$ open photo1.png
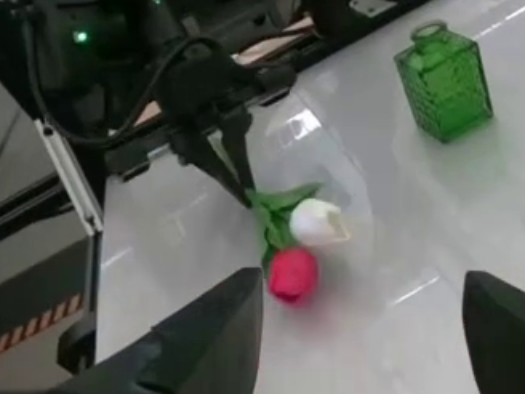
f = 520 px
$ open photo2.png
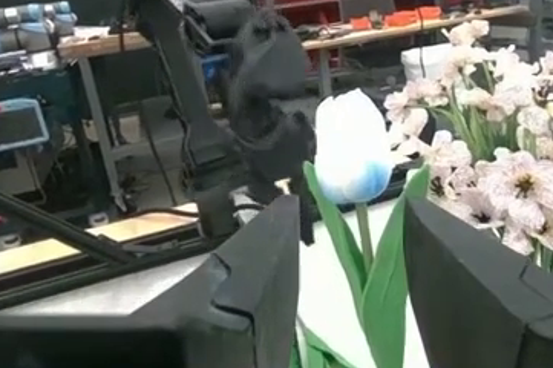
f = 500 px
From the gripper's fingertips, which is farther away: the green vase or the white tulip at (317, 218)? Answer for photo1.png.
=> green vase
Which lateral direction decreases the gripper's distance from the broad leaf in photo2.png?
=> right
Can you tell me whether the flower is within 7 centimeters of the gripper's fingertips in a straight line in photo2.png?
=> No.
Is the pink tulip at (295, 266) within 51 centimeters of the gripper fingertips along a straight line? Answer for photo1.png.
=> Yes.
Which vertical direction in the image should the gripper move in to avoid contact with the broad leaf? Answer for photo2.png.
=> up
